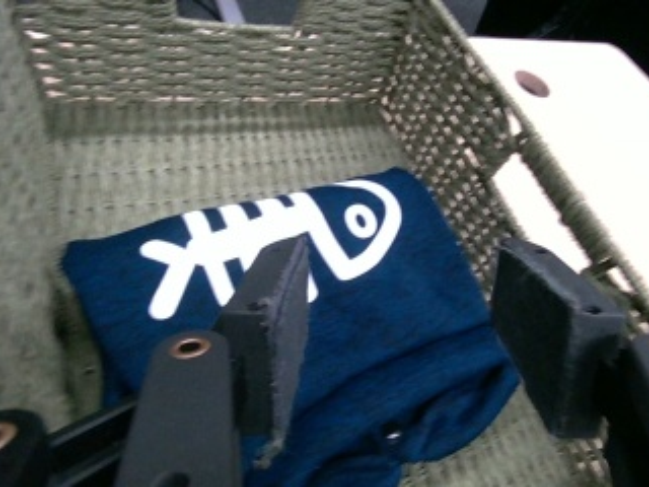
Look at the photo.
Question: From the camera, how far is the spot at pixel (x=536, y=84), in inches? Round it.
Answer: That's 20 in.

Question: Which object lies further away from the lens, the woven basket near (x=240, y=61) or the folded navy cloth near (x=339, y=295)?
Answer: The woven basket, by depth.

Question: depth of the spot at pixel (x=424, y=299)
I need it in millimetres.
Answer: It's 239 mm away.

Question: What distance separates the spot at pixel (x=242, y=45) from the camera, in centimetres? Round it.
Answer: The camera is 32 cm from the spot at pixel (x=242, y=45).

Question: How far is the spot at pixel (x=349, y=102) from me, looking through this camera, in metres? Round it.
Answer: The depth is 0.39 m.

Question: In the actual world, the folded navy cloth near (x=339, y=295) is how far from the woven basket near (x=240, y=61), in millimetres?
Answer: Somewhere around 199 mm.

